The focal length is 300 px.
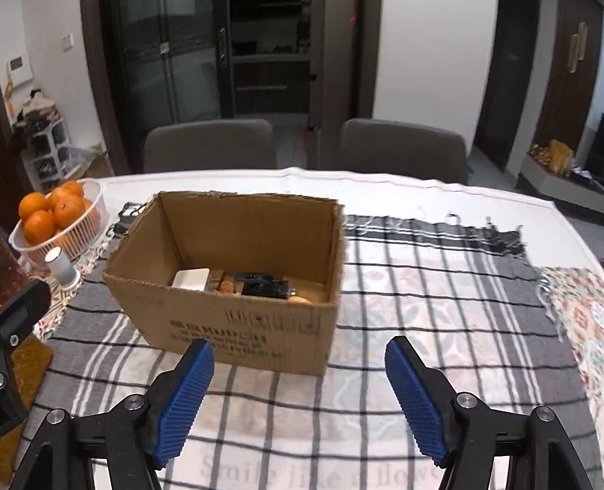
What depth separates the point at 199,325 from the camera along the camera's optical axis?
0.886ft

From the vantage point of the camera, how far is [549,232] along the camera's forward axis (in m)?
0.56

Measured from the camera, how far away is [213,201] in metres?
0.35

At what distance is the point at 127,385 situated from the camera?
0.977 ft

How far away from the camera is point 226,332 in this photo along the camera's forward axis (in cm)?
27.1

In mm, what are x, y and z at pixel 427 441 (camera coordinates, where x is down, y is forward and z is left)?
(59, 69, -38)

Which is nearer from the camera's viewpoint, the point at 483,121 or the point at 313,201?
the point at 313,201

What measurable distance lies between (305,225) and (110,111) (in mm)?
1744

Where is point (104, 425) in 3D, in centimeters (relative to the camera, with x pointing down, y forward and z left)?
(5.3, 6.1, 5.9)

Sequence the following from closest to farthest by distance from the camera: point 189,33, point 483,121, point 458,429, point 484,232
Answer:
point 458,429 < point 484,232 < point 189,33 < point 483,121

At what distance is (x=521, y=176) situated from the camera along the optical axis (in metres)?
2.17

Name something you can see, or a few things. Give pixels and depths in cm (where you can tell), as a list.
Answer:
- black toy car [267, 286]: 37.6 cm
- small white bottle [61, 264]: 38.5 cm
- patterned cloth [596, 318]
- white charger [192, 280]: 38.7 cm
- open cardboard box [241, 327]: 25.9 cm

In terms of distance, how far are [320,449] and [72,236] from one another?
0.55 m

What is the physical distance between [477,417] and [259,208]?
1.031 feet

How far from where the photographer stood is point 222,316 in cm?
25.0

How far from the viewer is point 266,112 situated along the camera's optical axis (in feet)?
10.47

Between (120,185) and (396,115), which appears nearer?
(120,185)

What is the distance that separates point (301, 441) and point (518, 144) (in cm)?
311.5
